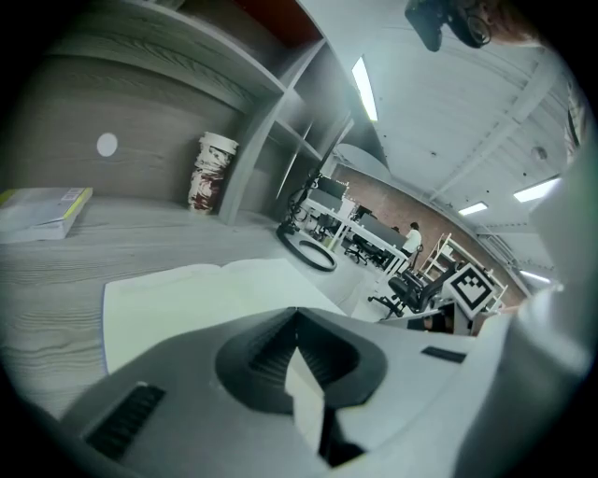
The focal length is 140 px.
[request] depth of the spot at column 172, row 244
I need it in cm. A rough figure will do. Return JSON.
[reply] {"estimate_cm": 18}
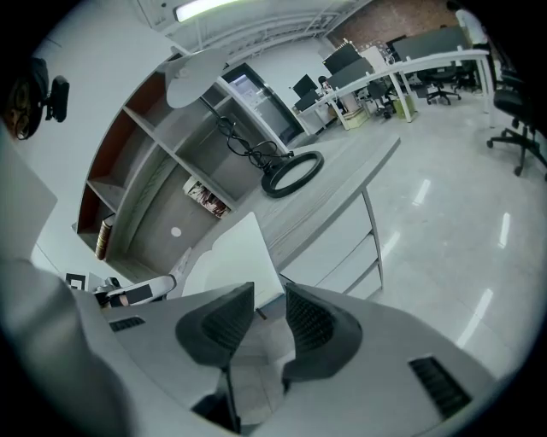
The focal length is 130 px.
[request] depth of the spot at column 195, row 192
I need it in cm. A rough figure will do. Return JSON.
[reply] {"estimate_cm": 41}
